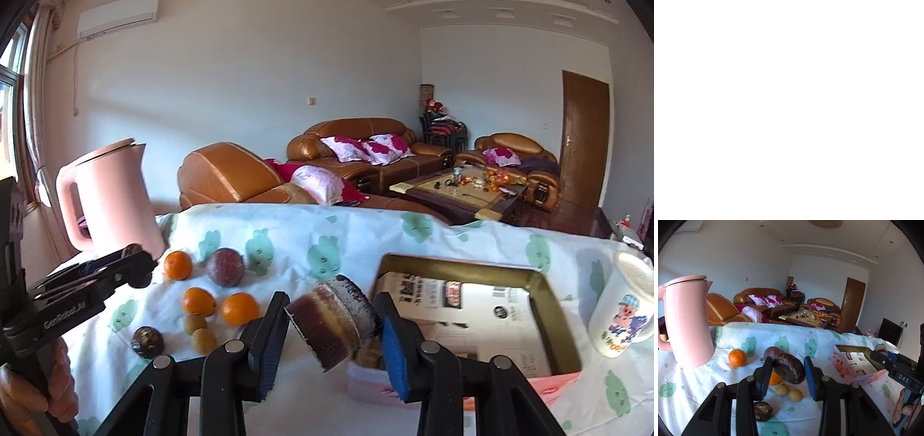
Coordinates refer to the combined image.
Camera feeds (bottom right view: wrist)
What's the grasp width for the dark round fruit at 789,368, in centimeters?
about 4.1 cm
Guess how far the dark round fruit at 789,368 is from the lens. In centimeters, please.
about 10.3 cm
